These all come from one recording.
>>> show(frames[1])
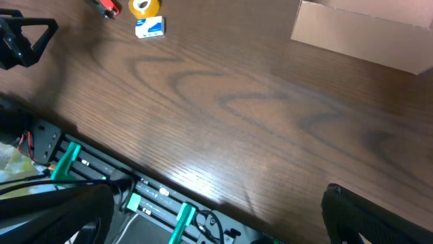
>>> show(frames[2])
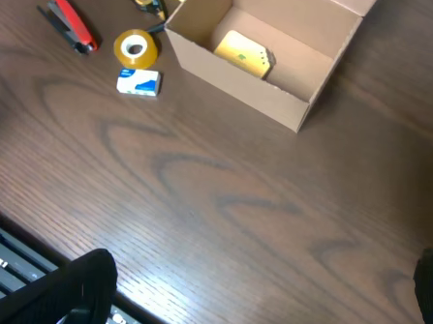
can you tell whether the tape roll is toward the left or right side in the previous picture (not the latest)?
left
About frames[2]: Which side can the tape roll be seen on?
left
